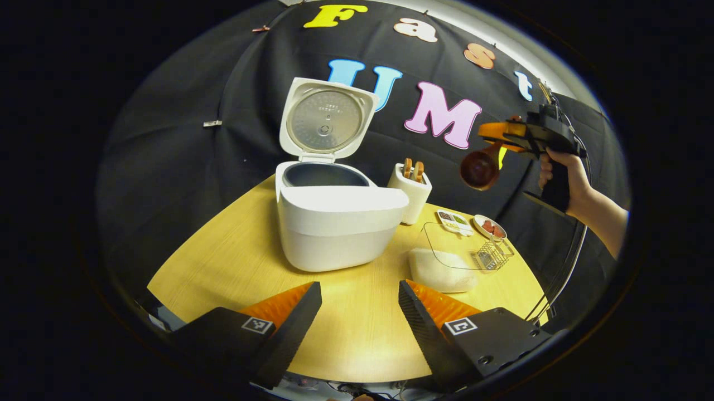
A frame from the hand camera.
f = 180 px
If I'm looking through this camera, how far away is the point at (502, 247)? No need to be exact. 51 centimeters, roughly.
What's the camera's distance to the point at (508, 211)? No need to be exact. It's roughly 86 centimeters from the lens.
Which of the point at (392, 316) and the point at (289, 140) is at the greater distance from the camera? The point at (289, 140) is more distant.
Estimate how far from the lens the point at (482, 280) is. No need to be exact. 39 centimeters from the camera.
